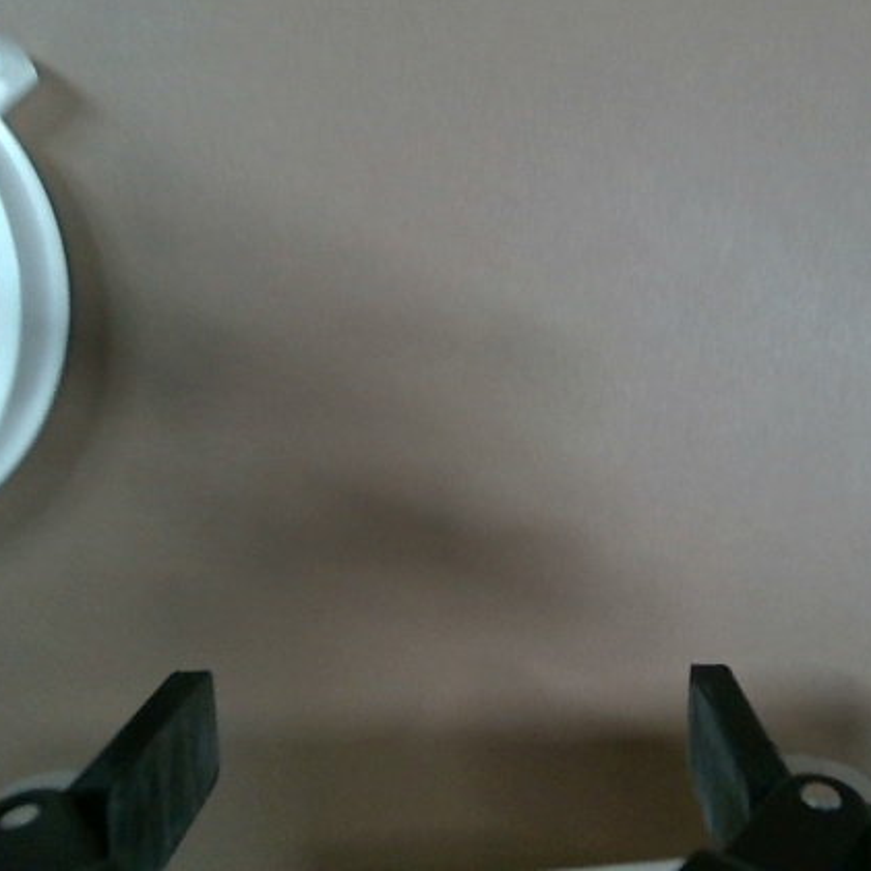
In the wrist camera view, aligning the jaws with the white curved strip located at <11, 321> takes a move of 12.0 cm to the left and 7.4 cm up.
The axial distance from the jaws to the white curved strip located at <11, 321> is 5.2 cm.
